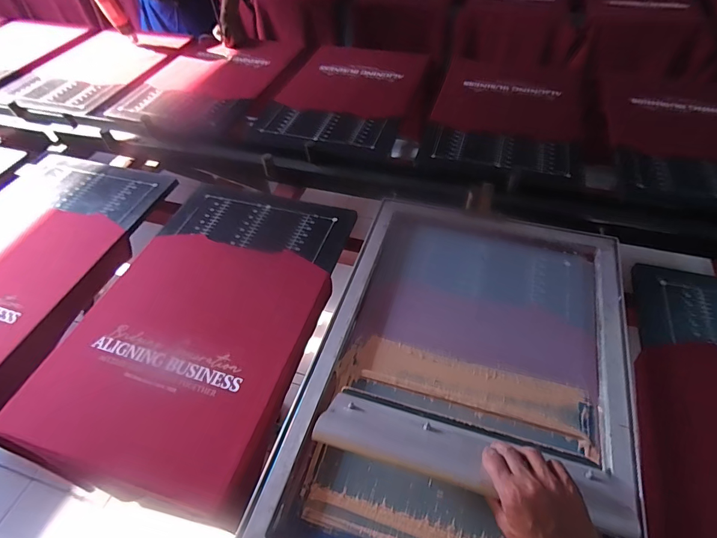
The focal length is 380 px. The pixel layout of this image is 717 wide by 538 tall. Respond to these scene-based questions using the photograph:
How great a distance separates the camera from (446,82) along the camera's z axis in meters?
1.16

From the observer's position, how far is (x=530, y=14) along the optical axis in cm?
139.7

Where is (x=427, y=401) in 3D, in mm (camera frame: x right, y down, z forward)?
(105, 201, 569)

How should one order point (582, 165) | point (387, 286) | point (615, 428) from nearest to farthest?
1. point (615, 428)
2. point (387, 286)
3. point (582, 165)

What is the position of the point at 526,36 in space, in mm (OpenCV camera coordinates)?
(639, -877, 1439)

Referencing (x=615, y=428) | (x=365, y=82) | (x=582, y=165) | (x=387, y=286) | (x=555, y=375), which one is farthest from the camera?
(x=365, y=82)

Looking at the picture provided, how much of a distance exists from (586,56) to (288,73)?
1.10 m

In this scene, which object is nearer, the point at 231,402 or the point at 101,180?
the point at 231,402

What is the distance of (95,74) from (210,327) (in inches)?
45.46

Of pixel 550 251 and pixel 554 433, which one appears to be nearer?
pixel 554 433

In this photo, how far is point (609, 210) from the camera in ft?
2.50

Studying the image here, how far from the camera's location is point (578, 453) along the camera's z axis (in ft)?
1.63

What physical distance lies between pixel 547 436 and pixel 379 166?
0.70 meters

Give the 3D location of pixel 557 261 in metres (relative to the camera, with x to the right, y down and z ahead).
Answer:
(0.378, -0.014, 0.708)

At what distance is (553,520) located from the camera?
0.35 m

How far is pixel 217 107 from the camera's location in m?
1.11

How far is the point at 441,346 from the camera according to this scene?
634mm

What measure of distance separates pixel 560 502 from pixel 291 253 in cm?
57.4

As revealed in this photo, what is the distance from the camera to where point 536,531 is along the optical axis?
350mm

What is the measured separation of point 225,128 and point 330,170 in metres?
0.37

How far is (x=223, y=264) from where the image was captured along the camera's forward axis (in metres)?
0.76

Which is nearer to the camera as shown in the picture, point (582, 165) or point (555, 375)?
point (555, 375)

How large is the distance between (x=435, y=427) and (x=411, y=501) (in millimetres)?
108
